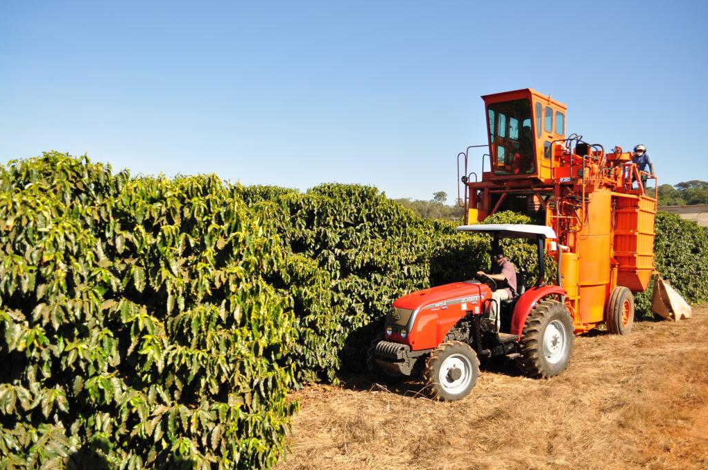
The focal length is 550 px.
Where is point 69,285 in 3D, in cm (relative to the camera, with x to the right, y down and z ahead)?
(-184, 33, 357)

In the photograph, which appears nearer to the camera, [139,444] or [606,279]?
[139,444]

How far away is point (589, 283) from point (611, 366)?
199 cm

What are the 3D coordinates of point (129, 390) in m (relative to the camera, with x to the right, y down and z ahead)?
(-1.52, 1.05, 3.72)

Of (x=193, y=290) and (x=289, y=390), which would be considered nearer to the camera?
(x=193, y=290)

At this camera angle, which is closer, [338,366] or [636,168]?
[338,366]

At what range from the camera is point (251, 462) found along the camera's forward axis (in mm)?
4117

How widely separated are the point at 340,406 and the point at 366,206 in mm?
2720

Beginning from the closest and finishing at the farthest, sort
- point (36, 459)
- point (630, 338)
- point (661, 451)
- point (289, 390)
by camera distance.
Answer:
point (36, 459) < point (661, 451) < point (289, 390) < point (630, 338)

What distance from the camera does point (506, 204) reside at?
11815 mm

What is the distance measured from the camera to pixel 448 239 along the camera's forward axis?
27.7 ft

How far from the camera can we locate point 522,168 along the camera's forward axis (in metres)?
11.5

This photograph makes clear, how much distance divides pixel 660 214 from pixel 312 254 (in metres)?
10.3

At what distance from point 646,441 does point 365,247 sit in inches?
152

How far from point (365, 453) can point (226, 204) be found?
8.73 ft

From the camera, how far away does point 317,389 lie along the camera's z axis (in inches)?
279

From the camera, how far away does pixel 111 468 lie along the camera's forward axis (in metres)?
3.67

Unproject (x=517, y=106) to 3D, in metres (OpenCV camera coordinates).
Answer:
(3.41, -2.68, 11.46)

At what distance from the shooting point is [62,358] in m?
3.46

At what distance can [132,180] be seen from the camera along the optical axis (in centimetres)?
401

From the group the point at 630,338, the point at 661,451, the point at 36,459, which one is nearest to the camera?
the point at 36,459

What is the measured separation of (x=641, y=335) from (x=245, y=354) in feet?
29.2

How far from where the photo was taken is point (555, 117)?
1187 cm
